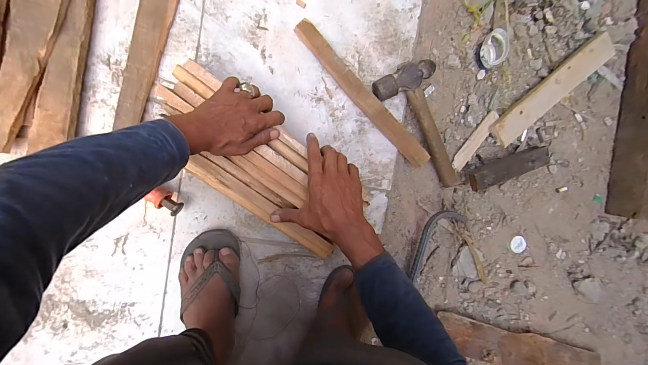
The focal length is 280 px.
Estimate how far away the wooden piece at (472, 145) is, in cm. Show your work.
Endpoints: (497, 112), (453, 168)
Physical size: about 15.5 cm
Apparent size = sqrt((497 - 453)^2 + (168 - 112)^2) = 71 px
Distance = focal length * physical size / apparent size = 280 * 15.5 / 71 = 61.1 cm
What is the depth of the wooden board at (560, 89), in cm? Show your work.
Endpoints: (495, 139), (611, 39)
Physical size: about 34.3 cm
Apparent size = sqrt((611 - 495)^2 + (139 - 39)^2) = 153 px
Distance = focal length * physical size / apparent size = 280 * 34.3 / 153 = 62.8 cm
